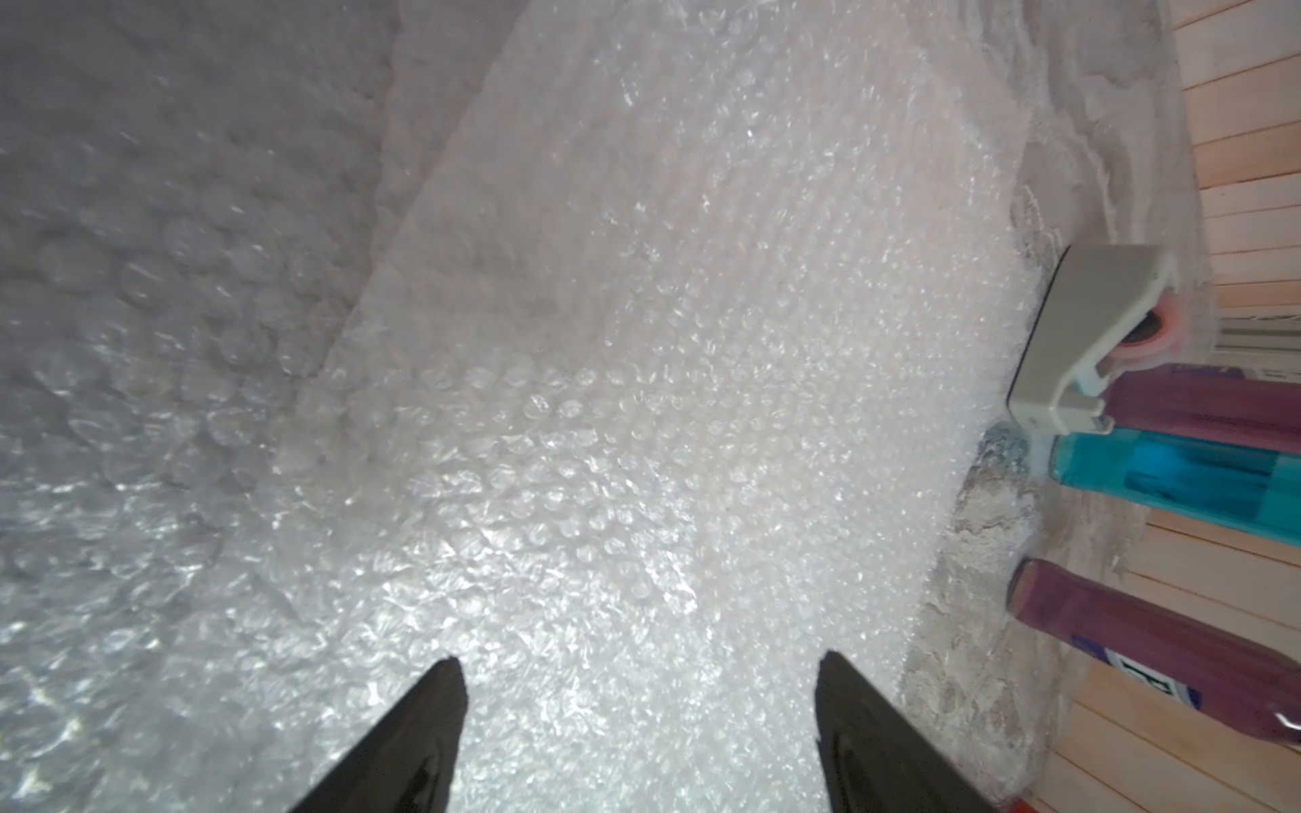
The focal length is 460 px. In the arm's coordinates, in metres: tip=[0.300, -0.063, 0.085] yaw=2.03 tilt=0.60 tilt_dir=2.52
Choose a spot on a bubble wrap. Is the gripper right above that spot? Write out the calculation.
Bubble wrap: at (648, 404)
Where the gripper would land: (532, 538)
Error right in the picture ~ 0.045 m
Error up in the picture ~ 0.039 m
Picture right, in the arm's axes = (cos(yaw), sin(yaw)) = (cos(2.03), sin(2.03)) = (-0.443, 0.896)
Picture up, in the arm's axes = (-sin(yaw), cos(yaw)) = (-0.896, -0.443)
Move = error right * picture right + error up * picture up = 0.045 * (-0.443, 0.896) + 0.039 * (-0.896, -0.443) = (-0.055, 0.023) m
New position = tip + move = (0.300, -0.063) + (-0.055, 0.023) = (0.245, -0.040) m
Length of the move = sqrt((-0.055)**2 + 0.023**2) = 0.060 m
Lined up (within 0.02 m)? 0.060 >= 0.02, so no
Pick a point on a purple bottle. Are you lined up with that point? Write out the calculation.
Purple bottle: at (1059, 611)
Where the gripper would land: (532, 538)
Error right in the picture ~ 0.413 m
Error up in the picture ~ -0.149 m
Picture right, in the arm's axes = (cos(yaw), sin(yaw)) = (cos(2.03), sin(2.03)) = (-0.443, 0.896)
Picture up, in the arm's axes = (-sin(yaw), cos(yaw)) = (-0.896, -0.443)
Move = error right * picture right + error up * picture up = 0.413 * (-0.443, 0.896) + (-0.149) * (-0.896, -0.443) = (-0.049, 0.436) m
New position = tip + move = (0.300, -0.063) + (-0.049, 0.436) = (0.251, 0.373) m
Length of the move = sqrt((-0.049)**2 + 0.436**2) = 0.439 m
Lined up (within 0.02 m)? 0.439 >= 0.02, so no
